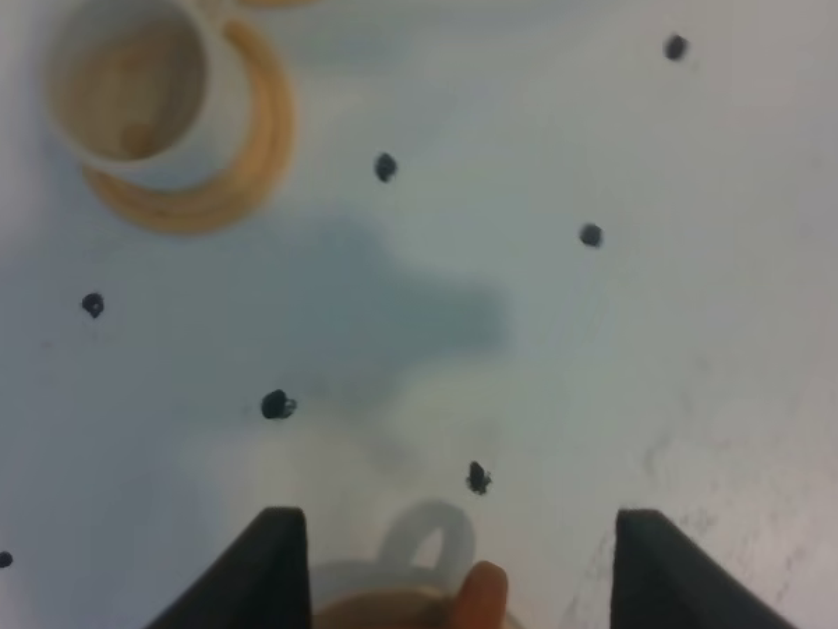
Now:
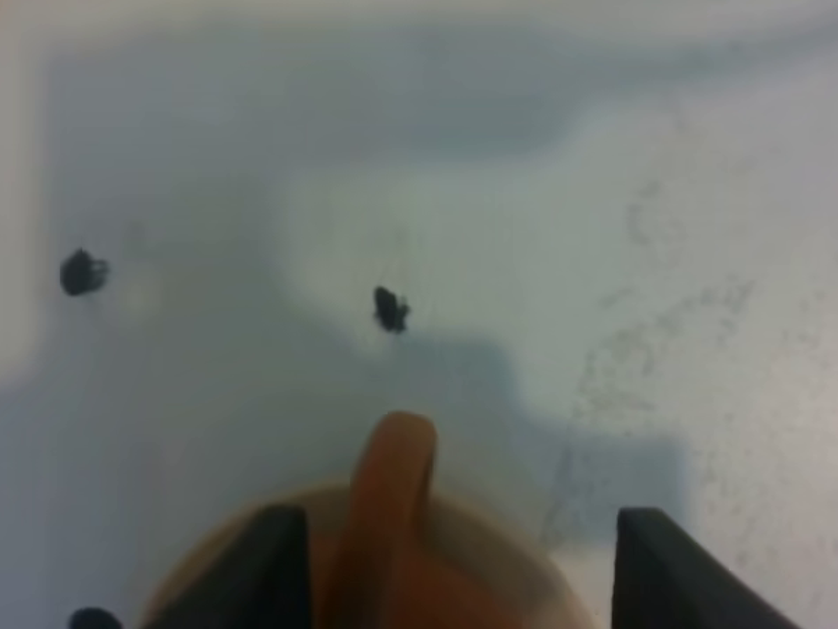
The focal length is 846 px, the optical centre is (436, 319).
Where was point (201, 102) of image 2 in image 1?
[397, 313]
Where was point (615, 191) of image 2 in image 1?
[666, 446]
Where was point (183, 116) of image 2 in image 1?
[382, 319]
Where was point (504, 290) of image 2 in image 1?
[578, 492]
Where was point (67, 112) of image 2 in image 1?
[300, 295]
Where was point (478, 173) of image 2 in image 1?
[577, 410]
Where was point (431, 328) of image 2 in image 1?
[523, 505]
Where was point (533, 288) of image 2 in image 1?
[598, 496]
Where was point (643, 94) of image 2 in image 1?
[696, 387]
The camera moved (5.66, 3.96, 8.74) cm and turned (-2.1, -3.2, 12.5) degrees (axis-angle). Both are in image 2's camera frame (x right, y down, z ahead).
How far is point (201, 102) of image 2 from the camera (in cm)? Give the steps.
In image 1: (397, 313)
Lens distortion: small
Corrected for the turn = (397, 313) rotated by (2.1, 3.2, -12.5) degrees = (440, 286)
Parallax in x = 440 − 201 = 239 px
Pixels from centre = 440 − 436 = 4 px
Depth = (focal length × move right − pixels from centre × move ahead) / parallax = (846 × 5.66 − 4 × 8.74) / 239 = (4788.36 − 34.96) / 239 = 4753.4 / 239 = 19.9 cm
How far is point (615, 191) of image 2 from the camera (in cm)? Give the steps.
In image 1: (666, 446)
Lens distortion: small
Corrected for the turn = (666, 446) rotated by (2.1, 3.2, -12.5) degrees = (735, 358)
Parallax in y = 358 − 191 = 167 px
Pixels from centre = 358 − 319 = 39 px
Depth = (focal length × move down − pixels from centre × move ahead) / parallax = (846 × 3.96 − 39 × 8.74) / 167 = (3350.16 − 340.86) / 167 = 3009.3 / 167 = 18.0 cm
